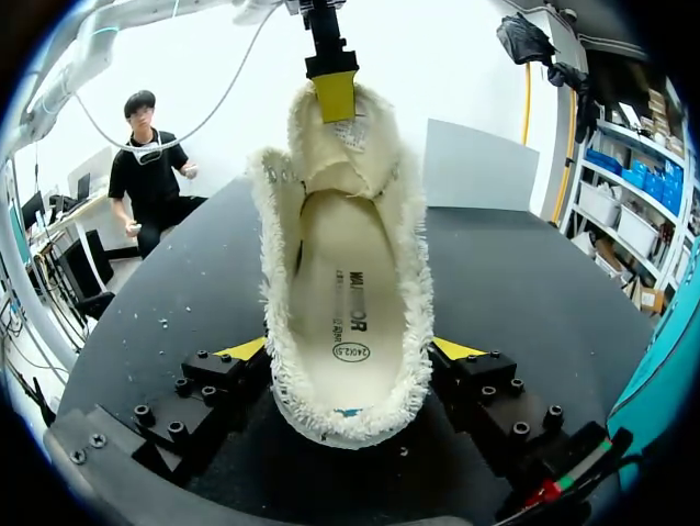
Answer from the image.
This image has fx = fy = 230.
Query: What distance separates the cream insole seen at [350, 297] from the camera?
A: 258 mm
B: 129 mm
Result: B
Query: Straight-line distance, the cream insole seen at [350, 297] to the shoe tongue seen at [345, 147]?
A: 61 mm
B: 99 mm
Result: B
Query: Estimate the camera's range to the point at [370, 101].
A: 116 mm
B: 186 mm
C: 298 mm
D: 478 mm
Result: A
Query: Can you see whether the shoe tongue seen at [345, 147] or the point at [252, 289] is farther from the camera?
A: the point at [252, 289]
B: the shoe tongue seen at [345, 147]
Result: A
